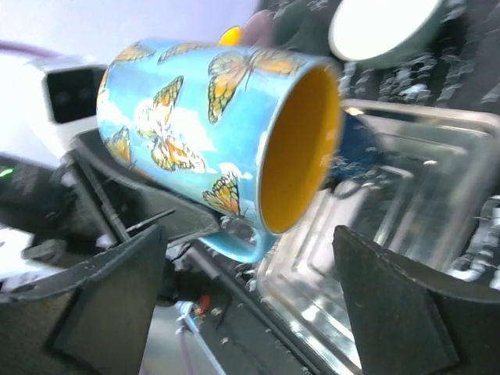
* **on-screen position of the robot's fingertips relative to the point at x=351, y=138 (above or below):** below
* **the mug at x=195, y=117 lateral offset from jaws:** left 1 in
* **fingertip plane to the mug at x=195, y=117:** 1 in
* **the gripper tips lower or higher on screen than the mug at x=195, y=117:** lower
